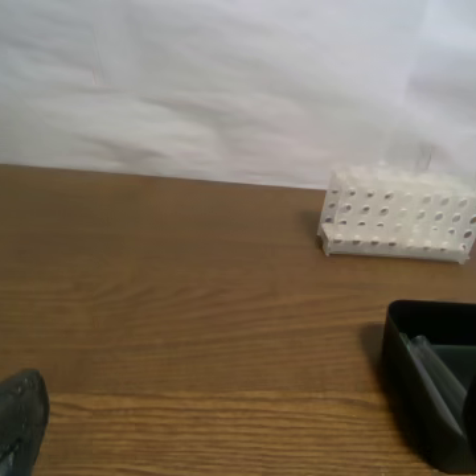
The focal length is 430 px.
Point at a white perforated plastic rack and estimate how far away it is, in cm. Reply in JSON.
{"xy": [403, 213], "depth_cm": 47.9}
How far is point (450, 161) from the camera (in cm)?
65.7
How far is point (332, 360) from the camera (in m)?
0.351
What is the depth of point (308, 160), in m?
0.634
